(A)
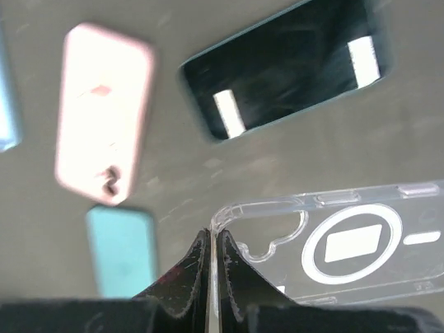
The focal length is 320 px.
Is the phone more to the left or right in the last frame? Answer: Right.
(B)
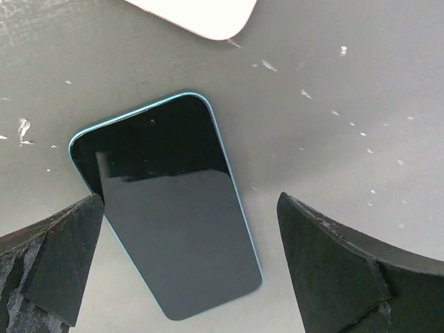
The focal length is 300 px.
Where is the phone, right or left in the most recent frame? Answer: Left.
